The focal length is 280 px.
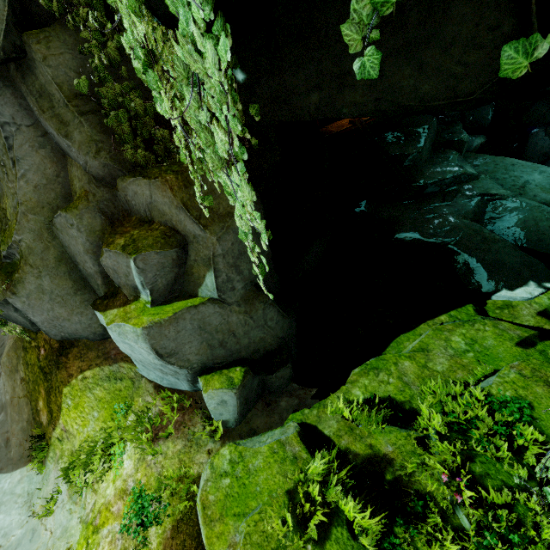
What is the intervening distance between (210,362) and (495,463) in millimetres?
5046

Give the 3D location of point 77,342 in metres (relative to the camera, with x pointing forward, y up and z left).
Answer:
(6.92, -1.70, 4.96)

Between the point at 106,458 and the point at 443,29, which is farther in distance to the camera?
the point at 106,458

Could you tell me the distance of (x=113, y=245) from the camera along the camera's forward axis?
4988 mm

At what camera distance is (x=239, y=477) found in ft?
15.5

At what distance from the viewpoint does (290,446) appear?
4930mm

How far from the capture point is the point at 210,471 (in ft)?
15.9

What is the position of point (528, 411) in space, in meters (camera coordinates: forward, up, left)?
(4.46, -2.21, -4.11)

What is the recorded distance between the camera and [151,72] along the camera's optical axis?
2678 mm

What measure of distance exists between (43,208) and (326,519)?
7.65m

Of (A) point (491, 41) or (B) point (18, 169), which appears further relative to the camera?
(B) point (18, 169)

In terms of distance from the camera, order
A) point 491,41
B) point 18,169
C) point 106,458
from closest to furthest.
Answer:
point 491,41 < point 18,169 < point 106,458

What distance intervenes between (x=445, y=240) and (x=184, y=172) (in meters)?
8.65

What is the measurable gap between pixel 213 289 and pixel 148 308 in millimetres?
1267

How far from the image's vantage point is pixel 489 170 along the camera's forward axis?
12422 mm

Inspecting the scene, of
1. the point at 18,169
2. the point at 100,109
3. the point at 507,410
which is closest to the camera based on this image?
the point at 507,410

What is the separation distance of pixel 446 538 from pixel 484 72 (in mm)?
5563

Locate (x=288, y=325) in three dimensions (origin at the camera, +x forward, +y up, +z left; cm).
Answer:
(664, -121, -32)

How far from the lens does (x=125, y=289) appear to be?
5.48m

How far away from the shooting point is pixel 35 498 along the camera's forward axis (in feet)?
21.4

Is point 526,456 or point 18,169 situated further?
point 18,169

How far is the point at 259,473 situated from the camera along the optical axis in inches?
184

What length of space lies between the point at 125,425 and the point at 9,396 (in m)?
4.16
